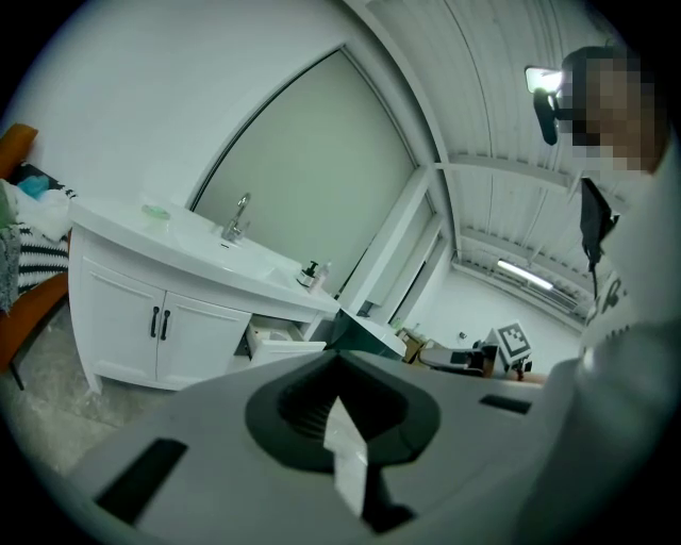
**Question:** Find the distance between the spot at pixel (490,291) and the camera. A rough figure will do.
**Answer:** The spot at pixel (490,291) sits about 328 cm away.

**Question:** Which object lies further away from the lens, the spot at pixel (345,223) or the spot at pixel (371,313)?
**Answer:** The spot at pixel (371,313), it's more distant.

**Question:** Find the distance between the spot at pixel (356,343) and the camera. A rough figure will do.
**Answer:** I'd estimate 119 cm.

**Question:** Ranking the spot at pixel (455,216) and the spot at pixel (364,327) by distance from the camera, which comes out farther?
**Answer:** I'd go with the spot at pixel (455,216).

